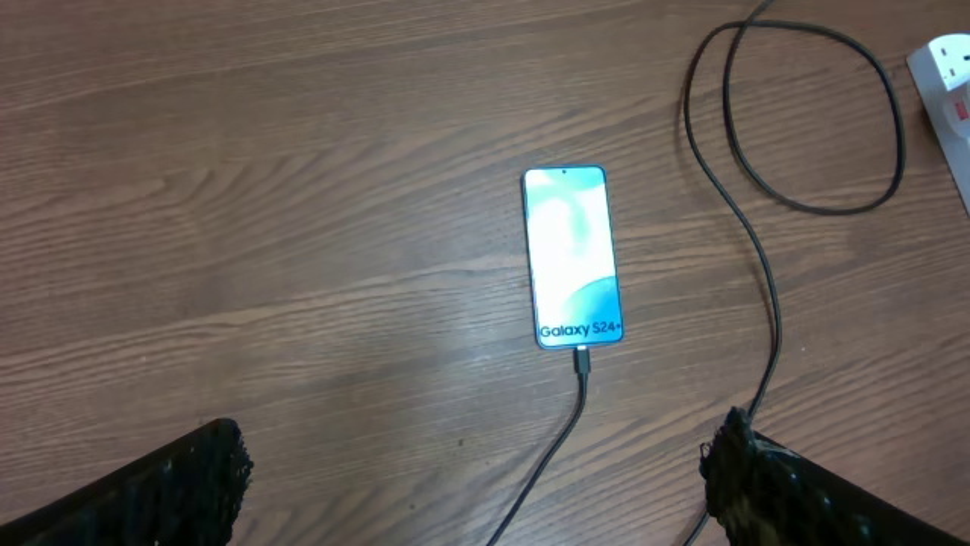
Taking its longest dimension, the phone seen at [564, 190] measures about 156 millimeters.
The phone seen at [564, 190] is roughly 75 millimeters across.
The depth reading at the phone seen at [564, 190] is 435 millimeters.
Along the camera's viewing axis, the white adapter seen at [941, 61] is 478 millimeters out.
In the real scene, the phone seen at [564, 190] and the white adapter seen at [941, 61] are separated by 403 millimeters, point to point.
